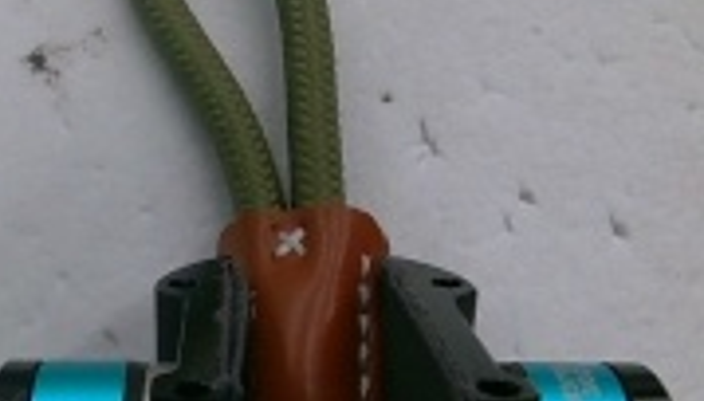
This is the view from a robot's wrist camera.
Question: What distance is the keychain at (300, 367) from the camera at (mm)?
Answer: 89 mm

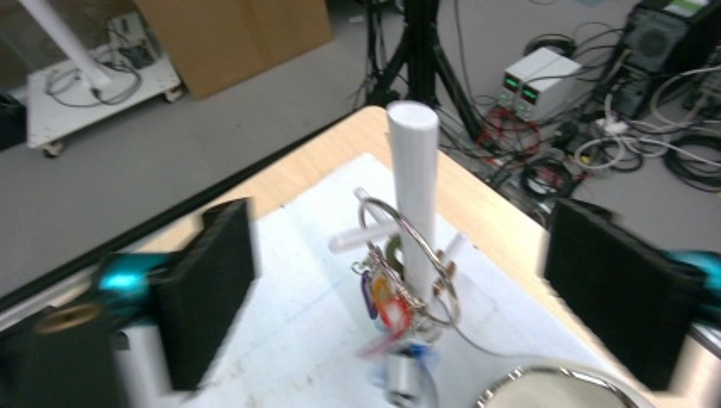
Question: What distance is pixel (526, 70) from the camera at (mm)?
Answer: 1285 mm

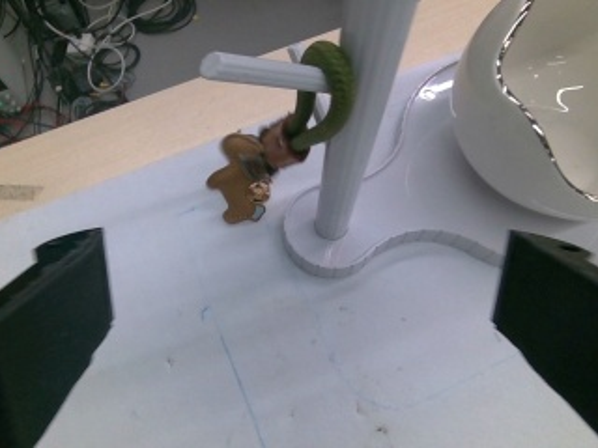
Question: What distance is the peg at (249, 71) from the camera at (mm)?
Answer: 107 mm

